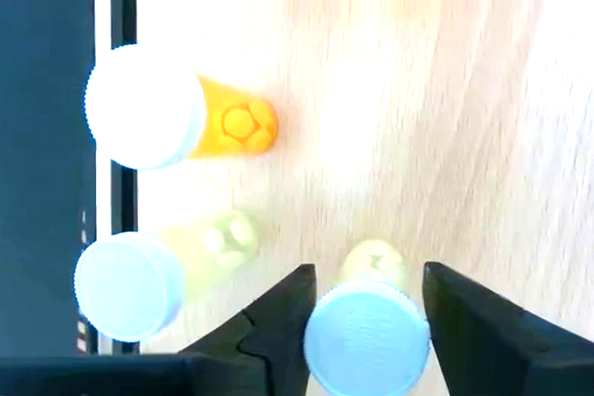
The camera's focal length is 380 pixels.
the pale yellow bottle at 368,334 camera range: 3.0 in
